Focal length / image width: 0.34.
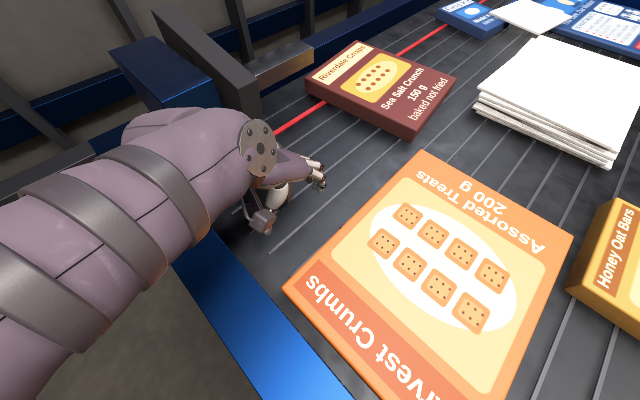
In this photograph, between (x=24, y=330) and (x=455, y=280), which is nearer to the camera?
(x=24, y=330)

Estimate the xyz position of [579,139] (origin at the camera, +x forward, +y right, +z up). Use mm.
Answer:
(605, 654, 153)

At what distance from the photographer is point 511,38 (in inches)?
39.70

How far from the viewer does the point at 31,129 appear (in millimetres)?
780

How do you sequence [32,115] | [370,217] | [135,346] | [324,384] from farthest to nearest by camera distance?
[135,346]
[32,115]
[370,217]
[324,384]

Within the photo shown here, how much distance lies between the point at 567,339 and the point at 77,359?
67.20 inches

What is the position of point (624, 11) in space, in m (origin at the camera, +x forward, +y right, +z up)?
(1.074, 1.362, 0.843)

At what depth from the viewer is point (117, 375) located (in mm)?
1035

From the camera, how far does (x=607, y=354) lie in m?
0.402

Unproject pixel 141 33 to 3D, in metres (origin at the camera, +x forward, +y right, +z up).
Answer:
(0.802, -0.596, 0.556)

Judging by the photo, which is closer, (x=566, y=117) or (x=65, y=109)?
(x=566, y=117)

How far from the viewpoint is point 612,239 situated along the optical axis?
18.31 inches

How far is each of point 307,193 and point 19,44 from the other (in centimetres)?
95.1

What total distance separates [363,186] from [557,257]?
38.9cm

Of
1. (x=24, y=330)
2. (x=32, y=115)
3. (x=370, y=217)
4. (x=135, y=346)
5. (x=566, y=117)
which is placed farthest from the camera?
(x=135, y=346)

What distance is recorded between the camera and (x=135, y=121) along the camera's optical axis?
216mm

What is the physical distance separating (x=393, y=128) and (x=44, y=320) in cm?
69.6

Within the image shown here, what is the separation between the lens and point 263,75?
21.99 inches

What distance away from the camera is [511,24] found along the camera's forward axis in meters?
1.063

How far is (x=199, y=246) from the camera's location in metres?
0.441

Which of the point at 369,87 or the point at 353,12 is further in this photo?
the point at 353,12

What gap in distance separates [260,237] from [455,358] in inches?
15.86

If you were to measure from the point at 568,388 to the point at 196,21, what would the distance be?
1477mm
